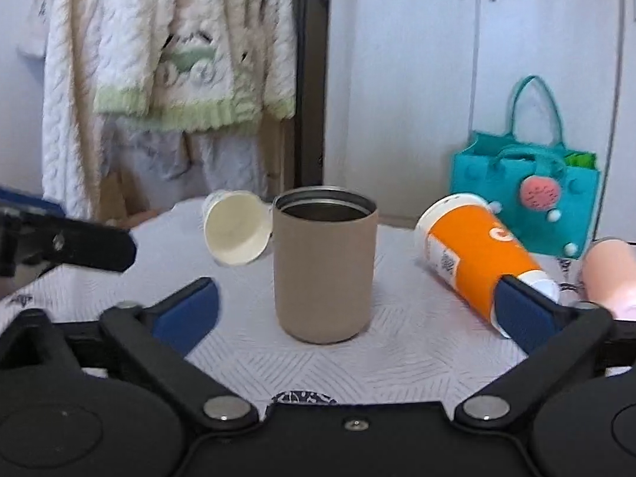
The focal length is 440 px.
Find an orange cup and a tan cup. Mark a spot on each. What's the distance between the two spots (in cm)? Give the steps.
Orange cup: pixel (462, 240), depth ~ 36.9 cm
Tan cup: pixel (325, 229), depth ~ 27.7 cm
Difference in the image plane ~ 11.3 cm
Depth difference = 36.9 - 27.7 = 9.2 cm
Distance = sqrt(difference in the image plane**2 + depth difference**2) = sqrt(11.3**2 + 9.2**2) = 14.6 cm
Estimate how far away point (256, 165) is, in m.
1.14
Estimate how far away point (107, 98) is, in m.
0.67
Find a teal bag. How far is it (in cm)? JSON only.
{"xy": [541, 192], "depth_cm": 75.4}
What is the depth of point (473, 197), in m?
0.41
